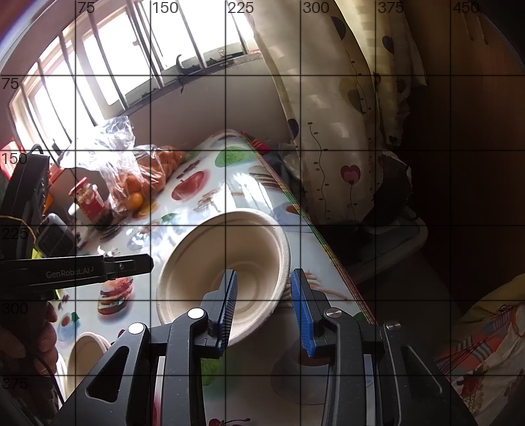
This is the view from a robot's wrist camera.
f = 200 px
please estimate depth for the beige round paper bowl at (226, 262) 20.8 cm
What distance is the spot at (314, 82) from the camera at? 29.6 cm
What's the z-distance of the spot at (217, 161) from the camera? 40.3 cm
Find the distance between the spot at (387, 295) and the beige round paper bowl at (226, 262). 74.6 cm
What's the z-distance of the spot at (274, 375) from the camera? 12.6 cm
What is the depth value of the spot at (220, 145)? 45.7 cm
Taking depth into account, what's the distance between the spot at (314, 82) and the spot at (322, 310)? 37.5 cm
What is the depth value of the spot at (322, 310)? 8.0 cm
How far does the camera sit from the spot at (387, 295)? 65.9 cm
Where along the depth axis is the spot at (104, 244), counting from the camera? 34.8 cm
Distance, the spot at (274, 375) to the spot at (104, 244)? 42.9 cm
